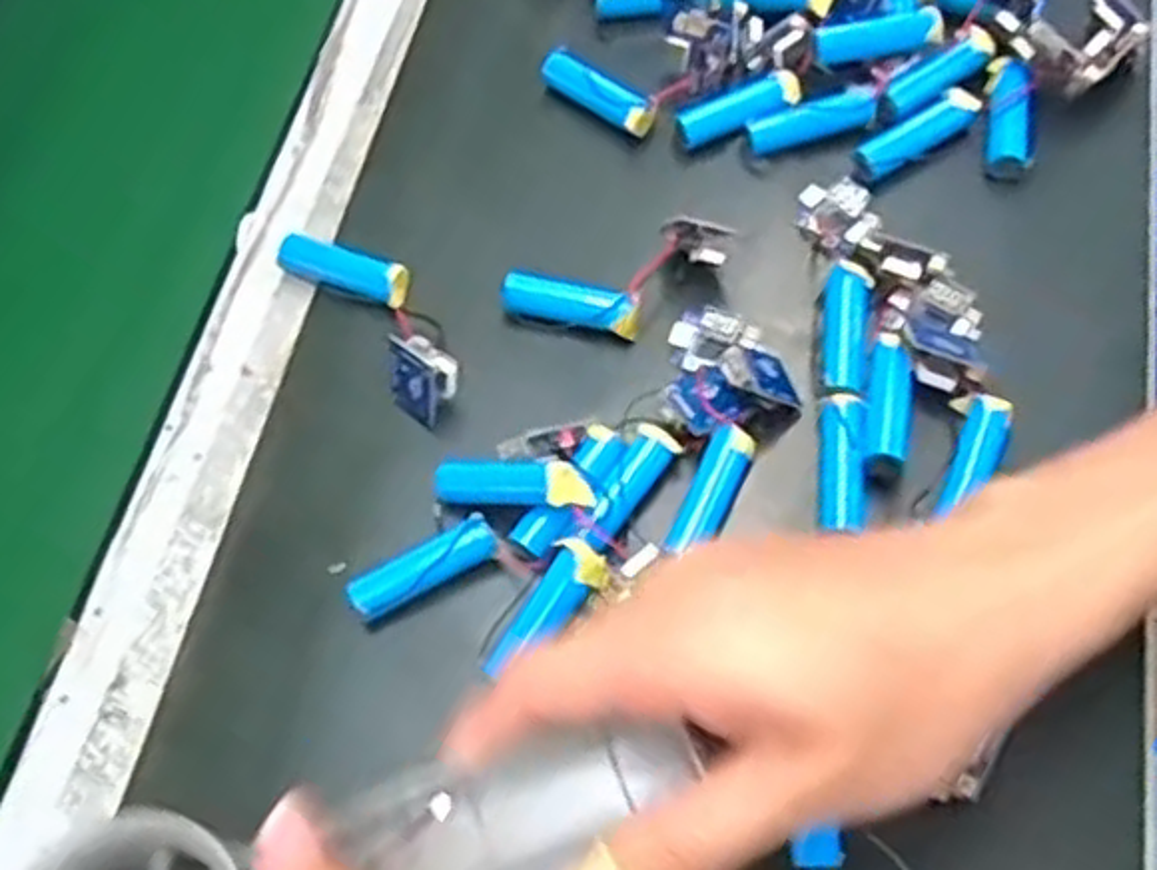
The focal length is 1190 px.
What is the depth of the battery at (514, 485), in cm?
39.5
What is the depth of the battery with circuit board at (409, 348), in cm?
44.1
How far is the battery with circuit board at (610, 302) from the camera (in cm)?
43.8
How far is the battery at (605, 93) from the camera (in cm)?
48.8
